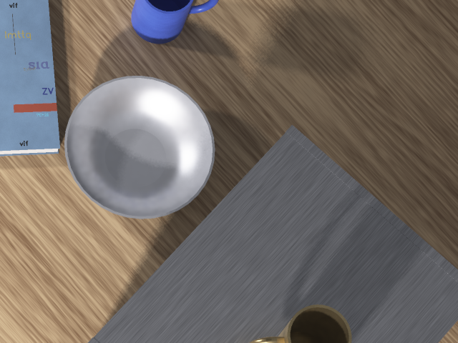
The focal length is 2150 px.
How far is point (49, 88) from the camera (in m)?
2.647
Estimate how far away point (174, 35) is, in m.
2.702
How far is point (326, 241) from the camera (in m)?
2.372
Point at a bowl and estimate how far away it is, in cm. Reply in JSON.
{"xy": [139, 147], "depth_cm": 266.0}
